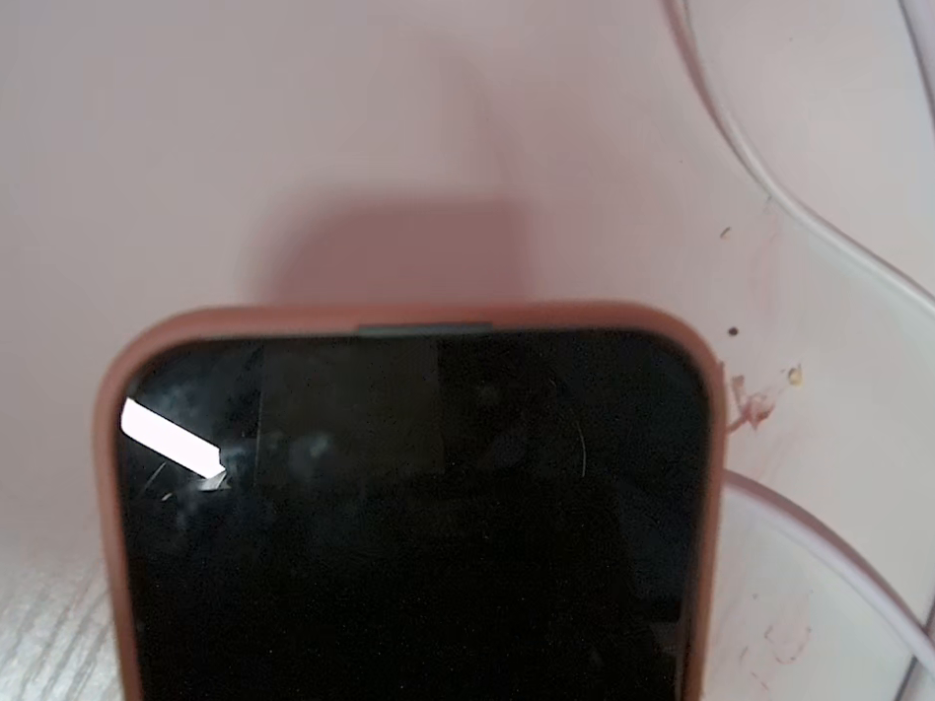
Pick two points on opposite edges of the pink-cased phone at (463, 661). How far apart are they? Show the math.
Physical span: about 7.0 cm
Edges: (118, 661), (704, 661)
Apparent span = 704 - 118 = 586 px
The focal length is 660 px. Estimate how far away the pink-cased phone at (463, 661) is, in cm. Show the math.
Depth = focal length * physical span / apparent span = 660 * 7.0 / 586 = 7.9 cm
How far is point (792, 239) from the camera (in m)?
0.136
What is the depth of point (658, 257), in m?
0.131
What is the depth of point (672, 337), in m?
0.076
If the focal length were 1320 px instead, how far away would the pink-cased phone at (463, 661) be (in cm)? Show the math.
Depth = focal length * physical span / apparent span = 1320 * 7.0 / 586 = 15.8 cm
